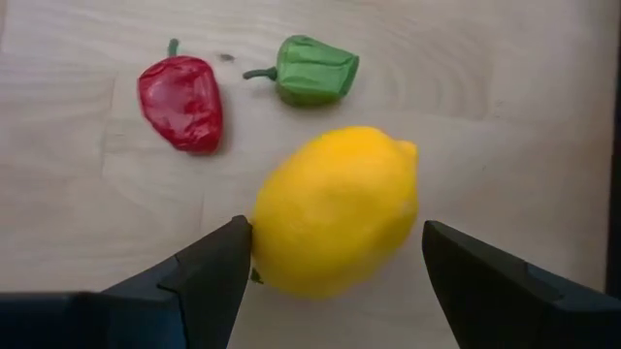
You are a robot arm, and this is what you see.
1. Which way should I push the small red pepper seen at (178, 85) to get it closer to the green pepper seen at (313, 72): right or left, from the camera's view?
right
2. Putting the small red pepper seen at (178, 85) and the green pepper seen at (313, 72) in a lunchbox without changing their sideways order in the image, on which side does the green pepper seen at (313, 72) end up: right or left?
right
